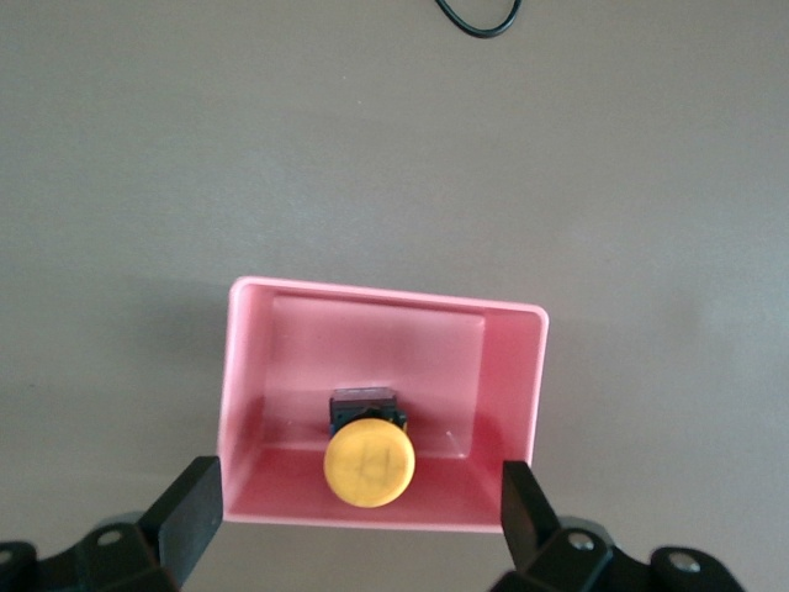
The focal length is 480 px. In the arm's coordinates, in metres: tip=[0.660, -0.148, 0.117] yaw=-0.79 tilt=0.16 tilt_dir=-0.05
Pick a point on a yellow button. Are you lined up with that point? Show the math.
Yellow button: pixel (371, 459)
Spot straight below the gripper: (360, 435)
Offset right in the picture ≈ 0.005 m
Offset up in the picture ≈ -0.011 m
Picture right, in the arm's axes = (cos(yaw), sin(yaw)) = (cos(-0.79), sin(-0.79)) = (0.704, -0.710)
Picture up, in the arm's axes = (-sin(yaw), cos(yaw)) = (0.710, 0.704)
Move = offset right · picture right + offset up · picture up = 0.005 · (0.704, -0.710) + (-0.011) · (0.710, 0.704) = (-0.004, -0.011) m
Goal = tip + move = (0.660, -0.148) + (-0.004, -0.011) = (0.656, -0.159) m
Length of the move = √((-0.004)² + (-0.011)²) = 0.012 m
Lined up (within 0.02 m)? 0.012 < 0.02, so yes
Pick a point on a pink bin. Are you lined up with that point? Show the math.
Pink bin: pixel (461, 358)
Spot straight below the gripper: (360, 435)
Offset right in the picture ≈ 0.066 m
Offset up in the picture ≈ 0.021 m
Picture right, in the arm's axes = (cos(yaw), sin(yaw)) = (cos(-0.79), sin(-0.79)) = (0.704, -0.710)
Picture up, in the arm's axes = (-sin(yaw), cos(yaw)) = (0.710, 0.704)
Move = offset right · picture right + offset up · picture up = 0.066 · (0.704, -0.710) + 0.021 · (0.710, 0.704) = (0.061, -0.032) m
Goal = tip + move = (0.660, -0.148) + (0.061, -0.032) = (0.721, -0.180) m
Length of the move = √(0.061² + (-0.032)²) = 0.069 m
Lined up (within 0.02 m)? 0.069 ≥ 0.02, so no
